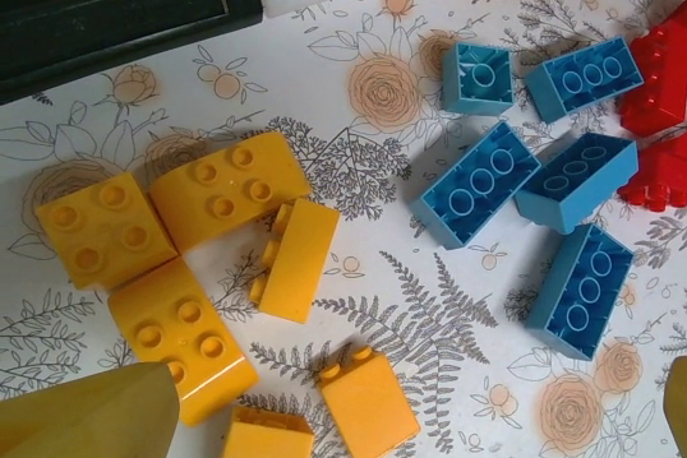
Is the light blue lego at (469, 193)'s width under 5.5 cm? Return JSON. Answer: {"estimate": true}
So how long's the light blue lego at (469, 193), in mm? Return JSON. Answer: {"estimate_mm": 67}
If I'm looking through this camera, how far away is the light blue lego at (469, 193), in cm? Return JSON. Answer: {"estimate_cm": 24.0}
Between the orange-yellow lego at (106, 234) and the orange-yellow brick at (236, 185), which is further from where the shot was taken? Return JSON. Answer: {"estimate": "orange-yellow brick"}
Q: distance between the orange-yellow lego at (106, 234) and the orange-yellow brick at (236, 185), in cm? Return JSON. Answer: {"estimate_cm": 5.2}
